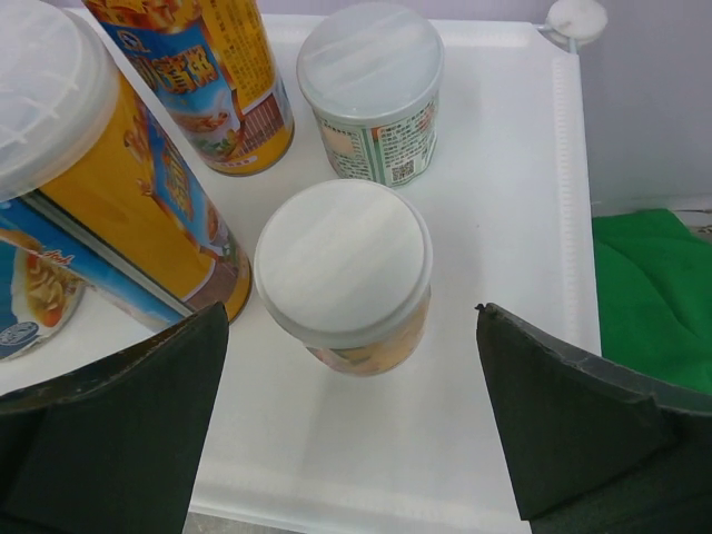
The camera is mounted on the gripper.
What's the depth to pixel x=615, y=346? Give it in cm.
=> 43.6 cm.
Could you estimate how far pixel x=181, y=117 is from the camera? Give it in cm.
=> 21.1 cm.
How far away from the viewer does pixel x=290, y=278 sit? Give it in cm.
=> 15.6 cm.
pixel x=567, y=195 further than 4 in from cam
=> Yes.
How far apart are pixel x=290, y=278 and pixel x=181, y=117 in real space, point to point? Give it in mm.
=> 113 mm.
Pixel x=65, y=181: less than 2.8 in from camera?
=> No.
